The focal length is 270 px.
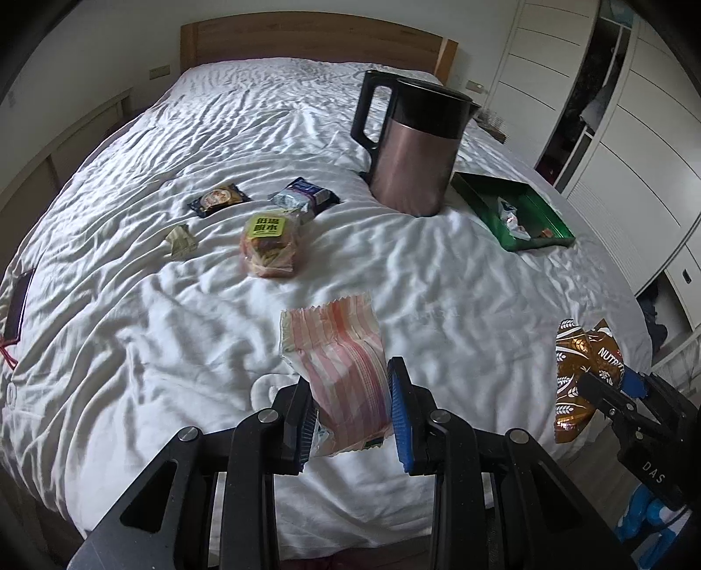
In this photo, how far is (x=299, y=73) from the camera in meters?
1.007

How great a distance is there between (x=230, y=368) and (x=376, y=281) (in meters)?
0.195

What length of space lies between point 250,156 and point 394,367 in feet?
1.695

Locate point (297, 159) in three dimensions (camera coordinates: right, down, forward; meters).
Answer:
(-0.108, -0.268, 0.477)

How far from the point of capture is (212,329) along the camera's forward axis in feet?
0.845

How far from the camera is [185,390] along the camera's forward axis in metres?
0.211

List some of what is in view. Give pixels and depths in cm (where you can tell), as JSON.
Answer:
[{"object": "dark packet", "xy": [218, 200], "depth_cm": 36.6}, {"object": "blue-white packet", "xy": [306, 195], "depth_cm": 37.3}, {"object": "wooden headboard", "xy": [316, 39]}, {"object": "crumpled wrapper", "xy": [515, 216]}, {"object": "green tray", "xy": [477, 197], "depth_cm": 48.0}, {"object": "small pale wrapper", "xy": [179, 239], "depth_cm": 30.3}]

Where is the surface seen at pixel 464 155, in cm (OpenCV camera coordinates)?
(33.0, -40.9, 66.4)

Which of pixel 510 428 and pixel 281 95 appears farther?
pixel 281 95

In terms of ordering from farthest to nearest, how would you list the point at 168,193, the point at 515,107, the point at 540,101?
the point at 515,107 → the point at 540,101 → the point at 168,193

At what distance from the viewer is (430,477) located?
0.659 feet

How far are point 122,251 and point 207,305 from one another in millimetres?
189

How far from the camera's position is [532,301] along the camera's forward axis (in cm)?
35.2

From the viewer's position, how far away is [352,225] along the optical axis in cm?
38.0

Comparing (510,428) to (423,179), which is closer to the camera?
(510,428)

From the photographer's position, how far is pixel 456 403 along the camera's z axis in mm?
243

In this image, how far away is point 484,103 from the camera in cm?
162.3

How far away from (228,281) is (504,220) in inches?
19.87
